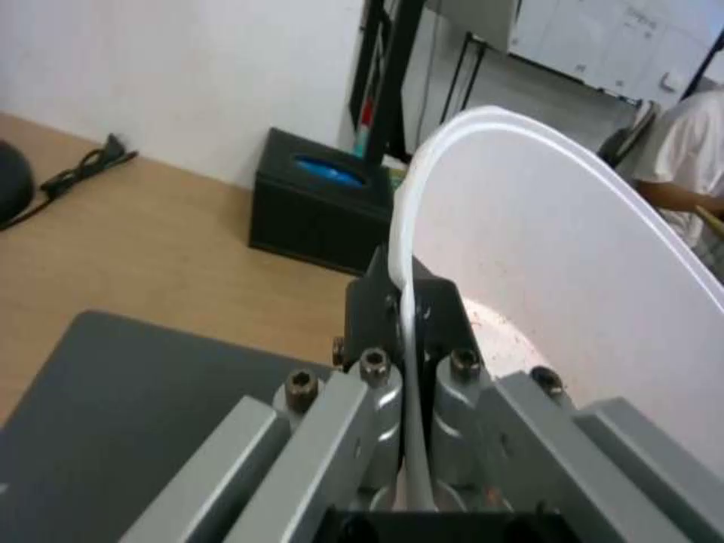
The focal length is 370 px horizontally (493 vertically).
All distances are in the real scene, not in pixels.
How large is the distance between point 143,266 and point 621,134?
2322 mm

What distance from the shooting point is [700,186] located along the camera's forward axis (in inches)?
64.49

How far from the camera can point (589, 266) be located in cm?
22.3

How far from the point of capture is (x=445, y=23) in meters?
2.464

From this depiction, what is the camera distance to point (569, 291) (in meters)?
0.229

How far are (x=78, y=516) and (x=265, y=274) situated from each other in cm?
28.7

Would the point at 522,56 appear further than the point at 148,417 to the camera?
Yes

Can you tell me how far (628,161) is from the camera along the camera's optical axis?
1857 millimetres

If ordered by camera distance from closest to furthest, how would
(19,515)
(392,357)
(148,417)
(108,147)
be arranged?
(392,357) → (19,515) → (148,417) → (108,147)

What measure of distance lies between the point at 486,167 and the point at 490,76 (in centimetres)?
274.0

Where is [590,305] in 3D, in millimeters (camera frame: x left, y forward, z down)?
(-143, 227, 17)

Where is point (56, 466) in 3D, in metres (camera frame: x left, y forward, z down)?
(0.256, 0.303, 0.124)

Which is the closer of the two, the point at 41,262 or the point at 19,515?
the point at 19,515

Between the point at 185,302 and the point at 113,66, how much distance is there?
314 mm

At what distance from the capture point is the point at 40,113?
0.570 meters

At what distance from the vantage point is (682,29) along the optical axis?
2454 mm

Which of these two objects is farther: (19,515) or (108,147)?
(108,147)

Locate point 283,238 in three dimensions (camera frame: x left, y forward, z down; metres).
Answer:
(0.114, 0.532, -0.035)

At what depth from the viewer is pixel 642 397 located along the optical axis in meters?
0.215

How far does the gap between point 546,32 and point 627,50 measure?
631 millimetres

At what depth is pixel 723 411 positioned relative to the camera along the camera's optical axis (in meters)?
0.191

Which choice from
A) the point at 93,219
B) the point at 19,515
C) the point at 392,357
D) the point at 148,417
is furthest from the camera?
the point at 93,219

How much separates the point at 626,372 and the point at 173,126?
24.70 inches
